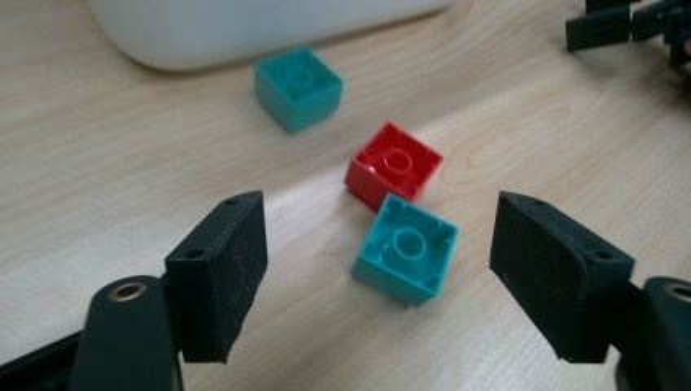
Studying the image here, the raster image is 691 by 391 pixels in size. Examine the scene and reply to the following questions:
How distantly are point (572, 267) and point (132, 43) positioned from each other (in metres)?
0.187

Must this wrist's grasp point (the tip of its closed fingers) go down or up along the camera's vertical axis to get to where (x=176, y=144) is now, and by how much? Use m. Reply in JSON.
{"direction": "up", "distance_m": 0.030}

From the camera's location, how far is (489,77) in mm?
240

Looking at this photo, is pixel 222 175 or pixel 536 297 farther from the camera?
pixel 222 175

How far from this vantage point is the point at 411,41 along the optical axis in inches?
9.59

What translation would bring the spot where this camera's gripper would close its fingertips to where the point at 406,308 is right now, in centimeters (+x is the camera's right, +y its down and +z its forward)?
(1.5, 4.0, 3.2)

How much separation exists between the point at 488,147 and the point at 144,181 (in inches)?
7.03

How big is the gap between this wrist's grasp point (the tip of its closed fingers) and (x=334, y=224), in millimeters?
49

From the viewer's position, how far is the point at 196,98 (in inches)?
7.07

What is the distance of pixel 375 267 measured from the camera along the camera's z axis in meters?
0.129

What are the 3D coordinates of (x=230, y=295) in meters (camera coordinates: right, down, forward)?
(-0.024, 0.021, 0.075)

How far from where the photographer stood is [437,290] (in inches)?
4.97

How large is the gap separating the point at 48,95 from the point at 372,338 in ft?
0.598

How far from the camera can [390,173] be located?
0.505 ft

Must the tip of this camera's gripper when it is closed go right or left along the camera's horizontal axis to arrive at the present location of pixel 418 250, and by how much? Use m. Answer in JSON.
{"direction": "right", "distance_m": 0.018}

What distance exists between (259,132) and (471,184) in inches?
4.45

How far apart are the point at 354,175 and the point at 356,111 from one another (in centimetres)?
5.6

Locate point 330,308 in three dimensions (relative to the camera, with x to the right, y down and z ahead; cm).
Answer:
(-0.6, 4.5, 13.8)

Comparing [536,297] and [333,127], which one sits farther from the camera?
[333,127]

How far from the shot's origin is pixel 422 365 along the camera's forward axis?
134 millimetres

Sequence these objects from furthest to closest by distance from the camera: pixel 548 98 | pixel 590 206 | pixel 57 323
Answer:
pixel 548 98
pixel 590 206
pixel 57 323

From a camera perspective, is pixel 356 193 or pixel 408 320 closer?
pixel 408 320

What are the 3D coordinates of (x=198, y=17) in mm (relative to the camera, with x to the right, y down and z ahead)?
(-65, -79, 155)

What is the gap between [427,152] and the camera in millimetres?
161

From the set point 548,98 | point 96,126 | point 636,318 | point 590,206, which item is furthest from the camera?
point 548,98

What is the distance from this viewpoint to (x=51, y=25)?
7.28 inches

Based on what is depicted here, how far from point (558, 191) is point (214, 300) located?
0.196 meters
